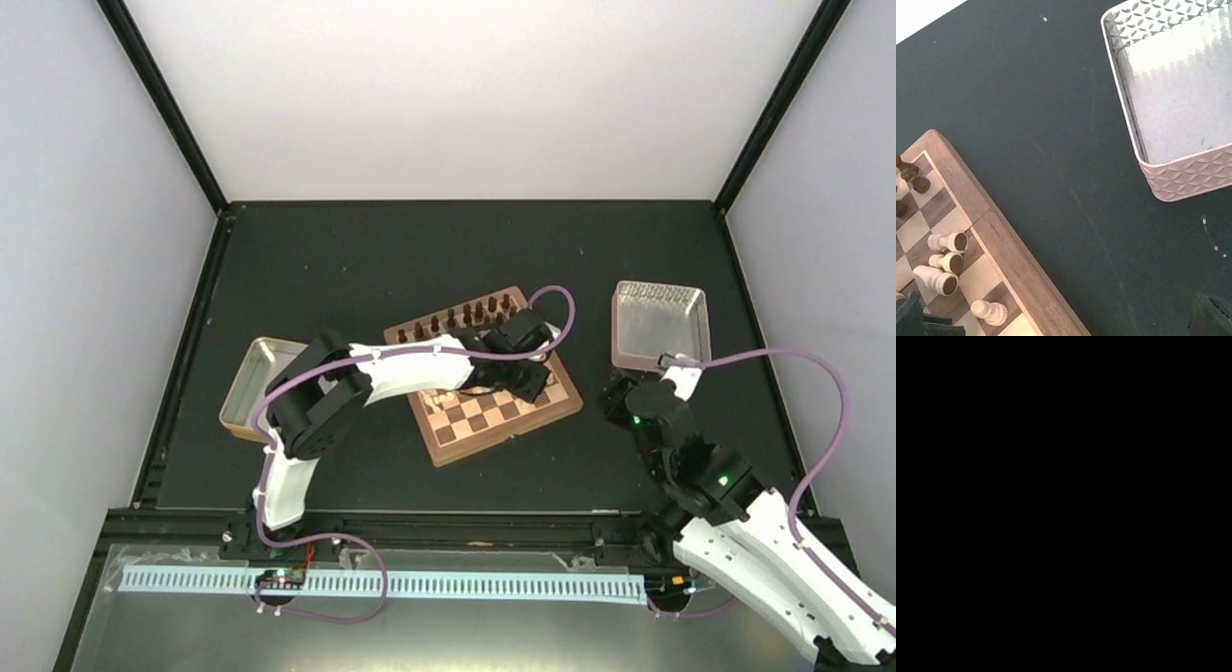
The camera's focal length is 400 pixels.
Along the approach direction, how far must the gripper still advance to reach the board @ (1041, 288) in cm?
13.8
